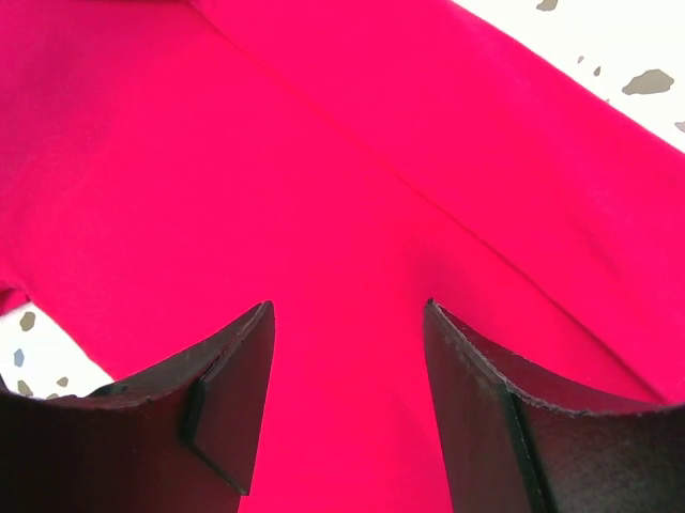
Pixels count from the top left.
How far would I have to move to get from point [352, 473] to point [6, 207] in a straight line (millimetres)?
346
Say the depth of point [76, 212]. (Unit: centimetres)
32.8
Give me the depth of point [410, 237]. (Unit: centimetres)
26.2
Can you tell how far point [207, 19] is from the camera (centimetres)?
29.7
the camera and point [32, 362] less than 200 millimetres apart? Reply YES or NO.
NO
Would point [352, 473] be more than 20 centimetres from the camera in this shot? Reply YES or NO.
YES
